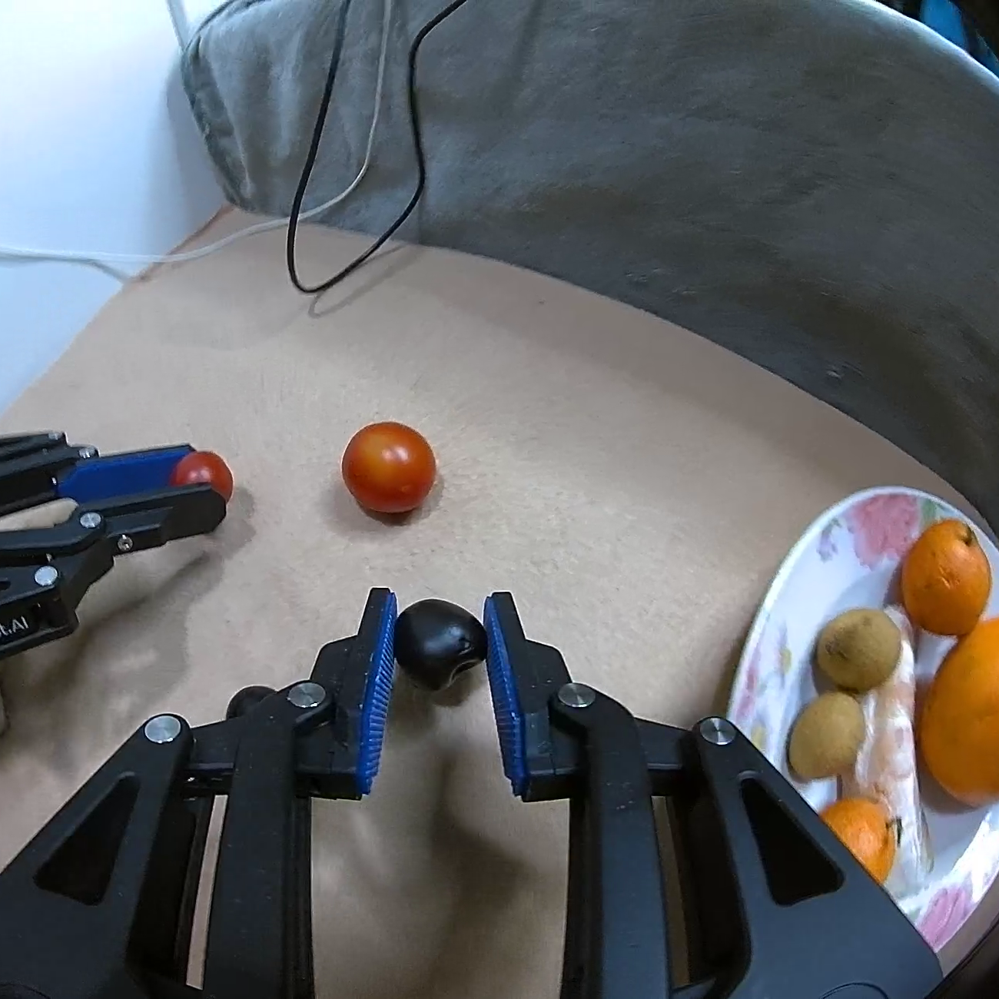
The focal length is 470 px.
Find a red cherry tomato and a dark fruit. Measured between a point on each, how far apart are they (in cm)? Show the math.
Red cherry tomato: at (390, 459), depth ≈ 15.1 cm
Dark fruit: at (441, 639), depth ≈ 10.7 cm
Gap across the image ≈ 4.7 cm
Depth gap = 15.1 − 10.7 = 4.4 cm
Distance = √(gap across the image² + depth gap²) = √(4.7² + 4.4²) = 6.4 cm
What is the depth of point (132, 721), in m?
0.13
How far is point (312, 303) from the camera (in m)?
0.25
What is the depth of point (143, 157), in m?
0.26
